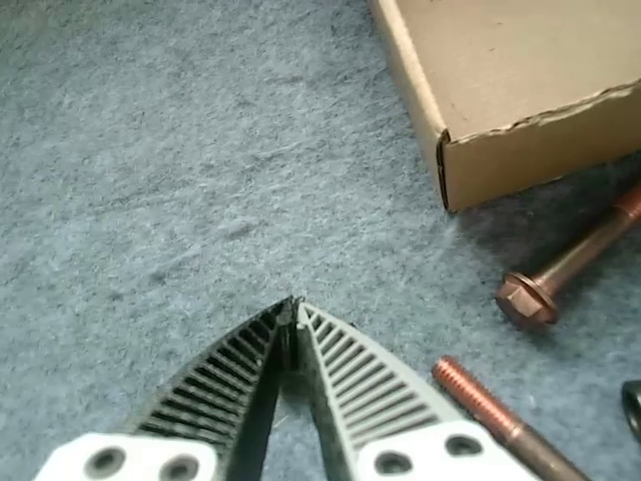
> Estimate the true distance between the spot at 249,256 and the spot at 218,18.
About 5.6 inches.
> What depth would a depth sensor at the camera report for the spot at 63,33?
About 11.4 inches.
> Estimate depth: the spot at 169,128.
About 9.0 inches.
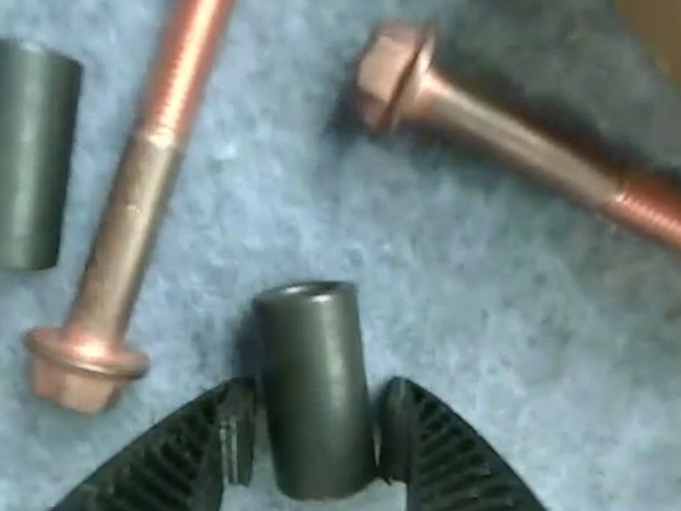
> Estimate the true distance between the spot at 454,59 and the spot at 581,404.
About 2.6 inches.
> What depth would a depth sensor at the camera report for the spot at 63,454?
About 4.7 inches.
> Estimate depth: the spot at 325,491.
About 4.1 inches.
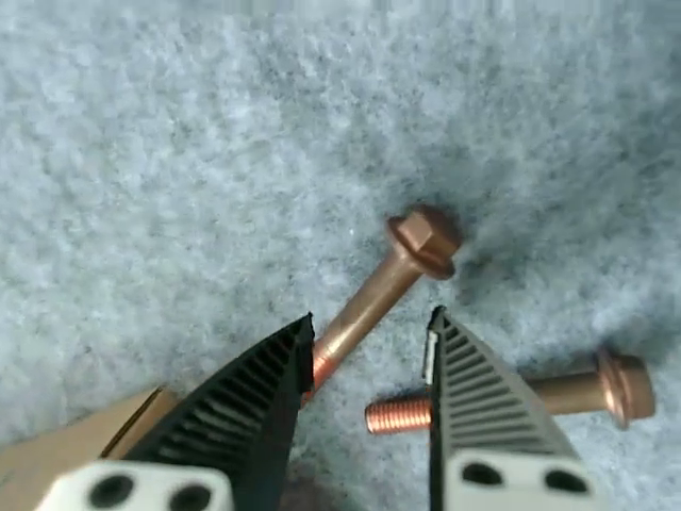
> Estimate the true distance between the spot at 387,101 and the spot at 347,276.
About 1.8 inches.
> What depth would a depth sensor at the camera report for the spot at 643,475?
About 5.4 inches.
> Estimate depth: the spot at 387,101.
About 4.5 inches.
